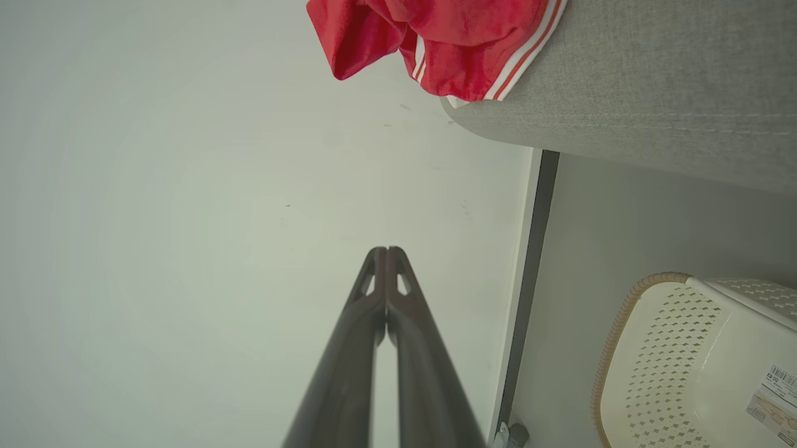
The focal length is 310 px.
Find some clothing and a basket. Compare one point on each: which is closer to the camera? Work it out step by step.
Clothing: pixel (436, 37), depth ~ 20.4 cm
Basket: pixel (697, 367), depth ~ 40.7 cm
Comparison: 20.4 < 40.7
Closer: clothing
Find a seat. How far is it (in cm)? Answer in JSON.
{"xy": [654, 81], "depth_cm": 13.4}
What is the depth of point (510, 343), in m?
0.870
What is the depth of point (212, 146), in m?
0.571
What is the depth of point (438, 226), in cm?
69.8
